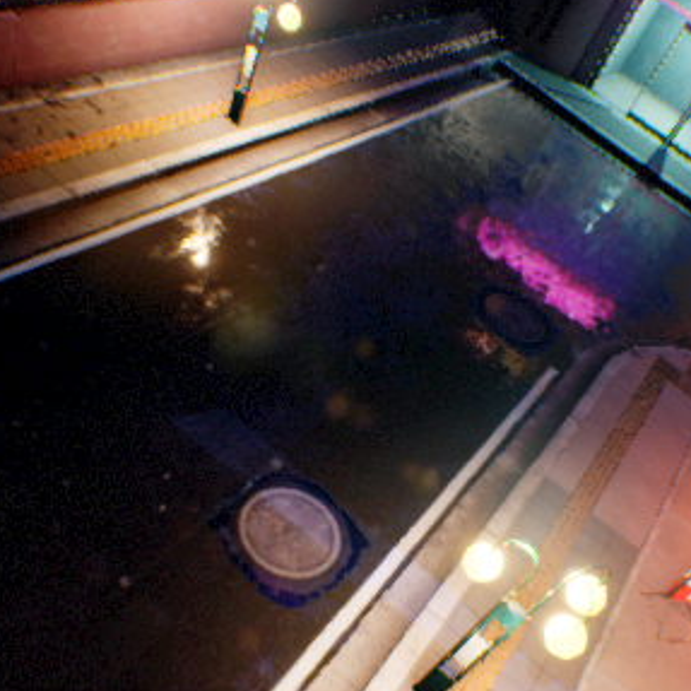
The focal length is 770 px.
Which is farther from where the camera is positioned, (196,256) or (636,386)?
(636,386)

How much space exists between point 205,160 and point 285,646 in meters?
7.32

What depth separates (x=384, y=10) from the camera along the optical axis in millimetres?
17734

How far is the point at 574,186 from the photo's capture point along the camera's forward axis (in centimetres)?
1629

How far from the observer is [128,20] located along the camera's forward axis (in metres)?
11.7

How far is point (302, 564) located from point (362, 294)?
456 centimetres

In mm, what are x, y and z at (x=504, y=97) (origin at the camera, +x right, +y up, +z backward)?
(3674, 5516, -18268)

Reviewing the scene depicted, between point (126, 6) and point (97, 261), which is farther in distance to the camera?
point (126, 6)

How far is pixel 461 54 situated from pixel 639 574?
13530mm

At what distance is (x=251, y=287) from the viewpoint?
10.1 m

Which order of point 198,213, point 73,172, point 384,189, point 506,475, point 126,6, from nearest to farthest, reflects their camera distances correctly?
point 506,475 < point 73,172 < point 198,213 < point 126,6 < point 384,189

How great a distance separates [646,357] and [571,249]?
9.71 ft

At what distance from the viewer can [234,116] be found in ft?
40.4

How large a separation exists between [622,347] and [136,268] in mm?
7634

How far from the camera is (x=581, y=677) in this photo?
7.23 meters

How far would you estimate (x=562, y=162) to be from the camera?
667 inches

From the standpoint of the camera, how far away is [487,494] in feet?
29.2

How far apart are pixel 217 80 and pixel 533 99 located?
8.74m

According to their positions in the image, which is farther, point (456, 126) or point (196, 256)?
point (456, 126)

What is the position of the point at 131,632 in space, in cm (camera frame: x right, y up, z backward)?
(-178, -241, -628)

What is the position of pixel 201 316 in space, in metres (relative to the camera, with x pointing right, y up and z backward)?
(-1.68, 0.29, -9.37)

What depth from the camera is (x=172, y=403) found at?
8.24 metres

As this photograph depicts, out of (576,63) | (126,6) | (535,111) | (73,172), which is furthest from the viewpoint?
(576,63)
